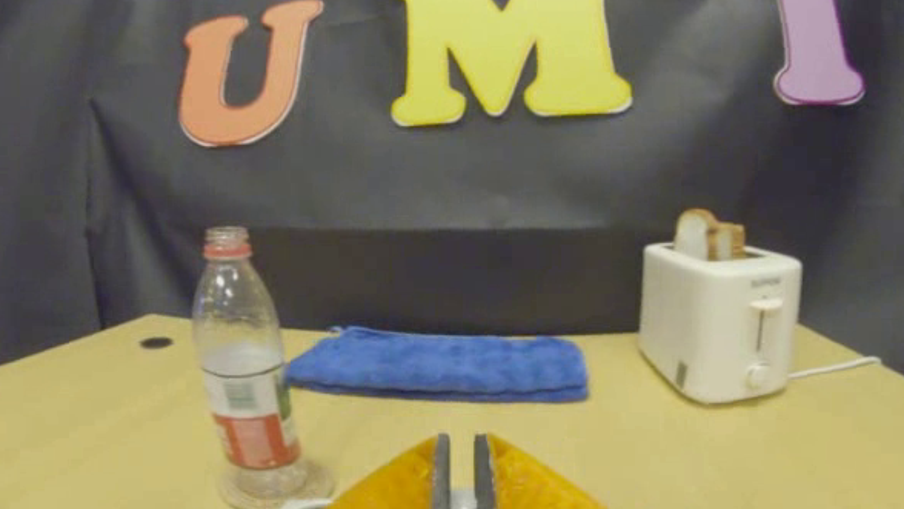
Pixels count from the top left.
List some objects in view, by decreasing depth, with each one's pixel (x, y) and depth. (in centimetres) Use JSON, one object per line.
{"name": "blue towel", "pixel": [354, 360], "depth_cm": 57.1}
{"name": "white toaster", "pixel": [720, 331], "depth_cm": 43.4}

